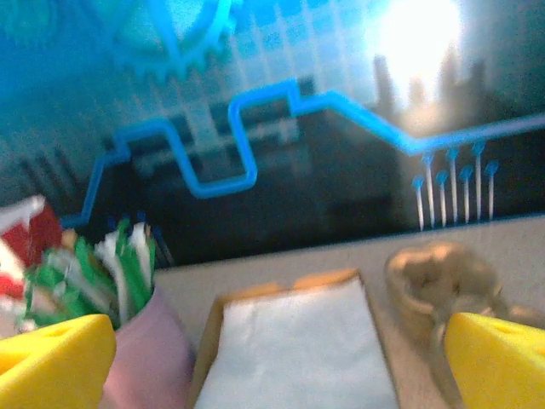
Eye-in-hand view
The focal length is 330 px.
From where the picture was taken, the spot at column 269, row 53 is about 49 cm away.
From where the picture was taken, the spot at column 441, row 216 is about 57 cm away.
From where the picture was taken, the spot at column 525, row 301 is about 40 cm away.
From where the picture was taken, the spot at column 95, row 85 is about 55 cm away.
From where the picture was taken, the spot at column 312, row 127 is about 53 cm away.
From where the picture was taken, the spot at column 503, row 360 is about 7 cm away.
